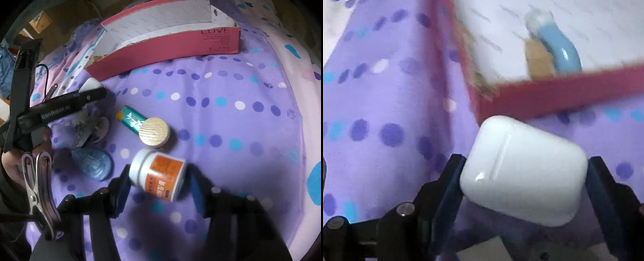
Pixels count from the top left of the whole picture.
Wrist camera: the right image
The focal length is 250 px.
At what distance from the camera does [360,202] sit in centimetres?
10.8

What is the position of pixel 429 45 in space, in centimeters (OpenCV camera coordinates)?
(-3.8, -5.5, 15.9)

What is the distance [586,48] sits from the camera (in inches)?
7.53

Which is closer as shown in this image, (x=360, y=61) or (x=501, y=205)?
(x=501, y=205)

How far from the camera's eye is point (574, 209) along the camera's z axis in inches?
4.10

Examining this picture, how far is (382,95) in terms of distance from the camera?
0.14 meters

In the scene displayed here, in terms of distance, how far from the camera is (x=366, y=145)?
0.394 ft

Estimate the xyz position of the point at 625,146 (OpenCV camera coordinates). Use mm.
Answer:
(97, 14, 153)

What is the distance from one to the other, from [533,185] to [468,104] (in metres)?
0.08

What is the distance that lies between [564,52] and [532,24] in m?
0.04

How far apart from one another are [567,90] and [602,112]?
4.8cm

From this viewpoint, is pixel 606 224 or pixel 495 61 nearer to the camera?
pixel 606 224

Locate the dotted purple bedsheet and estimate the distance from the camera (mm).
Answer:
[372,62], 154 mm

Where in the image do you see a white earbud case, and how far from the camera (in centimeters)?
[525,171], 10.8 centimeters

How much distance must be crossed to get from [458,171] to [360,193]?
0.05 meters

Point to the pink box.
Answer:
(576, 87)

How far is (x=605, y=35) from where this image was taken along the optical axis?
7.90 inches

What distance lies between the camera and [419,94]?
0.14 m

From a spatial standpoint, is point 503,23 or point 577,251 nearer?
point 577,251

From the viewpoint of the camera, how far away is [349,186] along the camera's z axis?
109 millimetres
